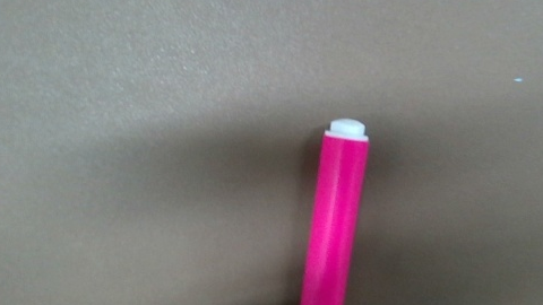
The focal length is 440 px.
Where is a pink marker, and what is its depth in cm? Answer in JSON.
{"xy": [342, 165], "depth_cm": 14.0}
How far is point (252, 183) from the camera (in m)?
0.150
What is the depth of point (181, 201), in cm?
14.7
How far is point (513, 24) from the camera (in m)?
0.149
